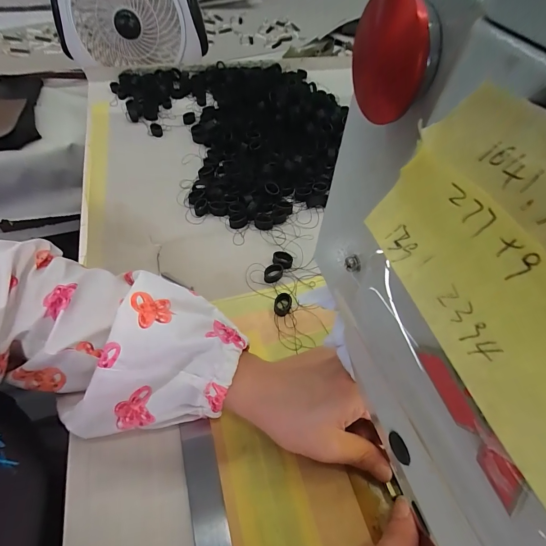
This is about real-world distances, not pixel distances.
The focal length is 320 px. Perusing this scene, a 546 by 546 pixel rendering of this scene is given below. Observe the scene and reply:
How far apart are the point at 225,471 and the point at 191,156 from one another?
1.161 ft

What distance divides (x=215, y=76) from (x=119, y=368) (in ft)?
1.858

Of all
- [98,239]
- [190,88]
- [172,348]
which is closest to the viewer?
[172,348]

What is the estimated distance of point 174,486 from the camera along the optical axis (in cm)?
21.9

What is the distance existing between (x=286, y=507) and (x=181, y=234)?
25.9 cm

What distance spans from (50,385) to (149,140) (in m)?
0.355

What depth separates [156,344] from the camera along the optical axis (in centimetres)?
19.8

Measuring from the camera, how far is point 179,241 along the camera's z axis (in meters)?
0.337

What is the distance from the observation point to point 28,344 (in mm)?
210

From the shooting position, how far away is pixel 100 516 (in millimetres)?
206

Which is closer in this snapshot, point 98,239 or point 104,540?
point 104,540

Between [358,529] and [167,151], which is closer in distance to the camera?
[358,529]

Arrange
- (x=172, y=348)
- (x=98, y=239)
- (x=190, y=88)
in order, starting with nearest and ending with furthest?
(x=172, y=348), (x=98, y=239), (x=190, y=88)

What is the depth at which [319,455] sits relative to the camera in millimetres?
203

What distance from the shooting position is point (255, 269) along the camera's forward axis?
0.312 meters

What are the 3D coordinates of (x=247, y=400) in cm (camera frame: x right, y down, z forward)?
(-1.7, 8.2, 20.6)

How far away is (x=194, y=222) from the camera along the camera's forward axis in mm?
358

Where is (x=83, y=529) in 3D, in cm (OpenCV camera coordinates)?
(-12.0, 16.2, 20.1)

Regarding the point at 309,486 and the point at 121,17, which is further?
the point at 121,17

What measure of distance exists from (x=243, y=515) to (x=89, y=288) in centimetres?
18.5

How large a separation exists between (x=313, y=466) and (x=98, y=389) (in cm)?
15.4

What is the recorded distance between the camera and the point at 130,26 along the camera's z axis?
1.739ft

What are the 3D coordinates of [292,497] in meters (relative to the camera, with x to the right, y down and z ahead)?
(0.013, 0.150, 0.213)
